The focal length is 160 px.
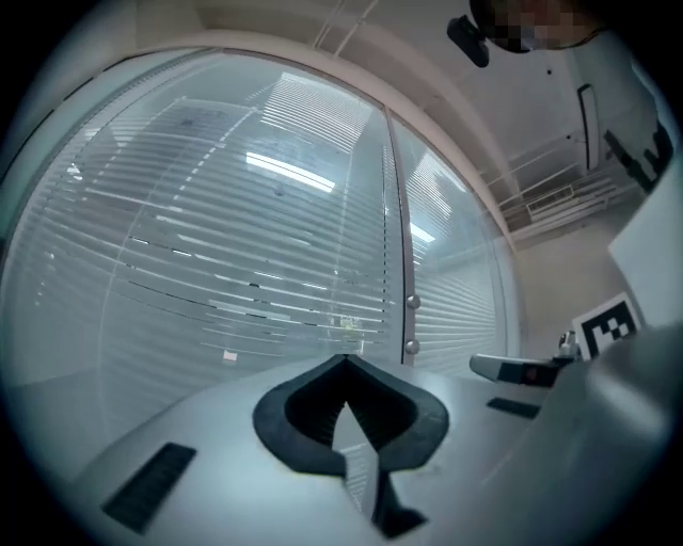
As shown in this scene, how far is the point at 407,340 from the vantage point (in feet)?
1.116

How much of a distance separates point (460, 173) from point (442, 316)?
148.7cm

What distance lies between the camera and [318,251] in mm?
304

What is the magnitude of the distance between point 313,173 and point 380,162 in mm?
286

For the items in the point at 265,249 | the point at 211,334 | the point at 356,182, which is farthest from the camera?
the point at 356,182

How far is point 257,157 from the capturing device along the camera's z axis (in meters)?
0.287

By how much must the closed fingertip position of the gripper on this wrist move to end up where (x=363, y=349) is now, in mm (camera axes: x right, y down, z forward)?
(32, 96, 186)

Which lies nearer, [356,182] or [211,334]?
[211,334]

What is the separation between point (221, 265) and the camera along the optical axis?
0.219m

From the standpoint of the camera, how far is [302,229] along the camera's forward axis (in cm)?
30.0

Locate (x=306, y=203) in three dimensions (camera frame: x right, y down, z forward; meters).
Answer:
(-0.076, -0.147, 0.318)

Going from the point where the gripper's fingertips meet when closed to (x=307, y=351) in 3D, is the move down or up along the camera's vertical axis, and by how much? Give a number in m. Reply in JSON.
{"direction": "down", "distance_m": 0.077}

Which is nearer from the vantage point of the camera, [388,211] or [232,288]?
[232,288]

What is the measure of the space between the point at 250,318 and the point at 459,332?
0.640 metres

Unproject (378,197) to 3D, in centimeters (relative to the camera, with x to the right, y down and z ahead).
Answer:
(10.0, -21.4, 42.7)

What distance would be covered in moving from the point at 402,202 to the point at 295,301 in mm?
442

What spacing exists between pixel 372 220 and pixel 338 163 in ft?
0.618

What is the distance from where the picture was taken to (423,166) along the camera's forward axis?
700 mm

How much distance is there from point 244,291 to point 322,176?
311mm

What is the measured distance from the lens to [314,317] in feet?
0.886

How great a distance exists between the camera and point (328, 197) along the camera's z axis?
34.6 cm

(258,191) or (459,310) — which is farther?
(459,310)

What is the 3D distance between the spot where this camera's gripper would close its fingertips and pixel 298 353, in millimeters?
172

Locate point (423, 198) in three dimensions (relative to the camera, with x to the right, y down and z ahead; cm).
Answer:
(32.3, -29.9, 57.6)

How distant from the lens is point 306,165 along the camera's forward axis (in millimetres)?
342

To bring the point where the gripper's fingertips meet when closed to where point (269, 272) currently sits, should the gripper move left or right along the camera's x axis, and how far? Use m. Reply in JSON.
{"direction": "left", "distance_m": 0.130}

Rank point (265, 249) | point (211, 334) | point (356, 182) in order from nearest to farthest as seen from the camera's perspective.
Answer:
1. point (211, 334)
2. point (265, 249)
3. point (356, 182)
